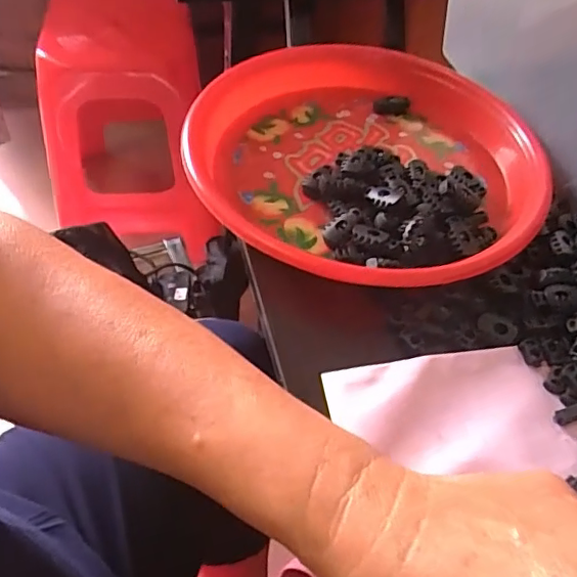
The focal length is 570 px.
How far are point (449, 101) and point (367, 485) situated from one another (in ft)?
1.10

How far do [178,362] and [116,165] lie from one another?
154.1cm

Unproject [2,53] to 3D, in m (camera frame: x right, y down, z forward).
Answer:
(-0.795, -0.652, 1.598)

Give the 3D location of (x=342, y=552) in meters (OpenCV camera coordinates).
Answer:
(0.019, 0.092, 0.200)

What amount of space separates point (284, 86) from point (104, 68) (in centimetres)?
67.1

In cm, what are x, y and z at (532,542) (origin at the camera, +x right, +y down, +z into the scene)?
(8.0, 8.4, 18.9)

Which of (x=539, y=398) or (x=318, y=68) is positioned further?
(x=318, y=68)

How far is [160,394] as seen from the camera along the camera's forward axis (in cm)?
23.2

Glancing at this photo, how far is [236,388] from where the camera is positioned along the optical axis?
0.23 m

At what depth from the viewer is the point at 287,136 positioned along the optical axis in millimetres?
420

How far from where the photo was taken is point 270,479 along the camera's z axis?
0.693 ft

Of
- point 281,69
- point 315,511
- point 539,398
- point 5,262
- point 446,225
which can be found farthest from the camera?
point 281,69

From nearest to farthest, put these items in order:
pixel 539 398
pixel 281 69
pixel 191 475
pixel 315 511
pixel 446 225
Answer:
pixel 315 511 < pixel 191 475 < pixel 539 398 < pixel 446 225 < pixel 281 69

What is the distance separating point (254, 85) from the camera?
0.44 m

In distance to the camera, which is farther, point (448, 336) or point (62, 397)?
point (448, 336)

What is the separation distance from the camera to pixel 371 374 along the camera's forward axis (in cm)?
29.7

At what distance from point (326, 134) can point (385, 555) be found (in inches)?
12.15

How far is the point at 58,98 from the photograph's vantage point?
40.09 inches

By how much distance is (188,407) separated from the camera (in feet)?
0.75

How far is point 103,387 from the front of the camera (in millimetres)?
238

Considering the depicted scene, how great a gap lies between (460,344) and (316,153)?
0.18 metres

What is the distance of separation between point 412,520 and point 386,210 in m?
0.20

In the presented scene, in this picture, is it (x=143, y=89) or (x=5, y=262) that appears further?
(x=143, y=89)
